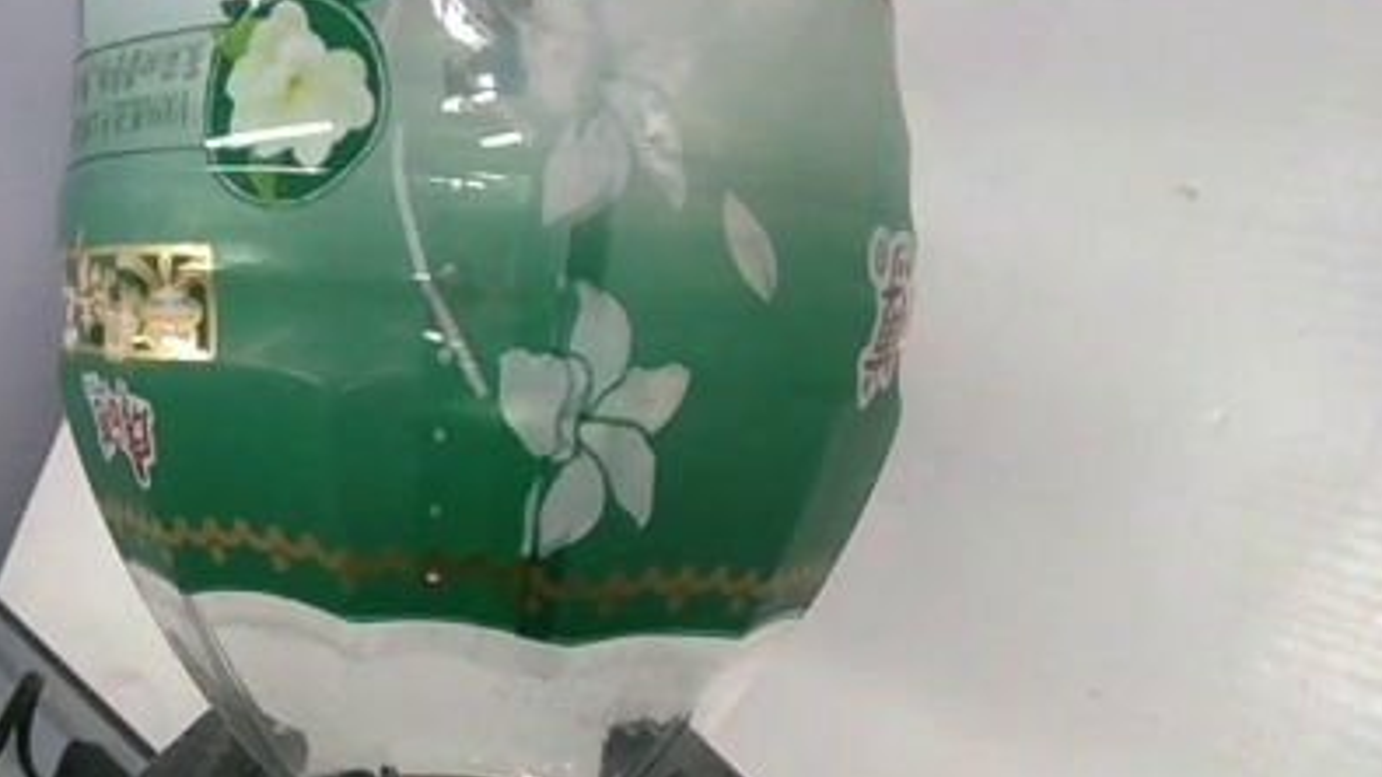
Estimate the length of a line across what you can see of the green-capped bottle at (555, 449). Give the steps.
Actual size ≈ 5.3 cm
Edge pixels: (82, 449), (886, 449)
Apparent size = 886 − 82 = 804 px
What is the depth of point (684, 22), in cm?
8.8
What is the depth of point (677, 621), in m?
0.097
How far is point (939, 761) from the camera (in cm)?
38.2
